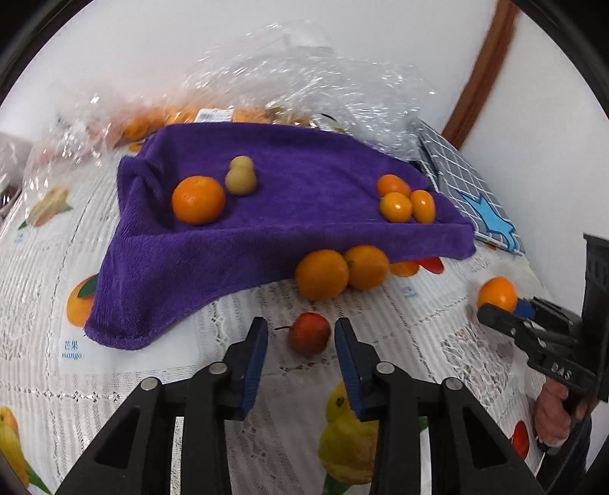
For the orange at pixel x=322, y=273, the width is 1.3 in.
